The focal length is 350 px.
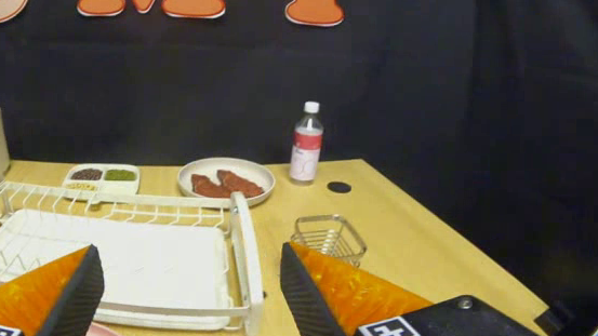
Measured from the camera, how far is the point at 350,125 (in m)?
0.942

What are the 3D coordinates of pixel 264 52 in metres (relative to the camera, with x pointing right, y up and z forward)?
(-0.072, 0.305, 0.779)

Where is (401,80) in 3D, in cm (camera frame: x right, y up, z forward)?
(29.3, 25.5, 92.2)

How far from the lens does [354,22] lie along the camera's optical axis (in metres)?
0.815

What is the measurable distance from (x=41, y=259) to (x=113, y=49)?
55.4 cm

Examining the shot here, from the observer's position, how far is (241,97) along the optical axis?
0.812 meters

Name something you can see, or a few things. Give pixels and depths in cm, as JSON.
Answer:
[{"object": "wooden table", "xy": [438, 244], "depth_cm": 58.6}, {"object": "bottle", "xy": [306, 142], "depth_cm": 71.2}, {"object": "dish rack", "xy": [153, 260], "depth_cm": 44.1}, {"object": "small white divided dish", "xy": [102, 178], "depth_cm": 61.6}]

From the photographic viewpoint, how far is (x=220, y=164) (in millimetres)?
757

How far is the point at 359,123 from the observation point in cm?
94.7

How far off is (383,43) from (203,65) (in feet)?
1.550

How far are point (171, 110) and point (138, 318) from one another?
1.918 feet

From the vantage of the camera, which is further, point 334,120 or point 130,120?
point 334,120

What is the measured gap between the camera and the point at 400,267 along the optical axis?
52.1 cm

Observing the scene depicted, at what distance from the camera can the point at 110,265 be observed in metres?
0.410

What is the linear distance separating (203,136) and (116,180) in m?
0.267

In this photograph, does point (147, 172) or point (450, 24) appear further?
point (450, 24)

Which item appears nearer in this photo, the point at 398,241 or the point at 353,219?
the point at 398,241

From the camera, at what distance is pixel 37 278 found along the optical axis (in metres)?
0.098
